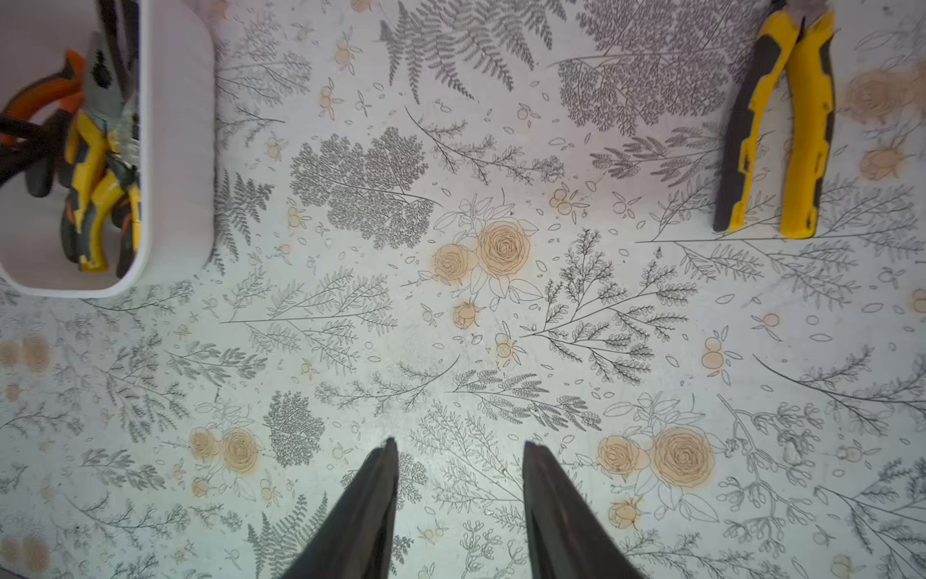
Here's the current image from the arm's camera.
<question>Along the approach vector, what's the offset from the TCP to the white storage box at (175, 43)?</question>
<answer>The white storage box at (175, 43): 23.8 cm.</answer>
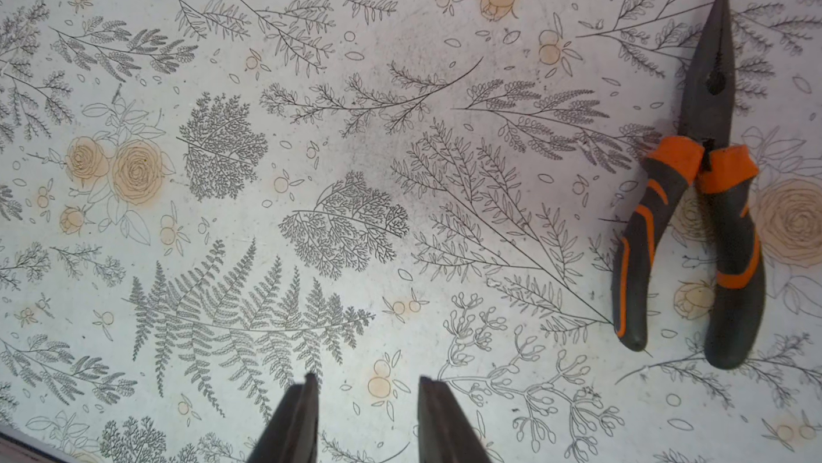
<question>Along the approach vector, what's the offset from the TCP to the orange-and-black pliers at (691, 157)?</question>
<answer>The orange-and-black pliers at (691, 157): 10.8 cm.</answer>
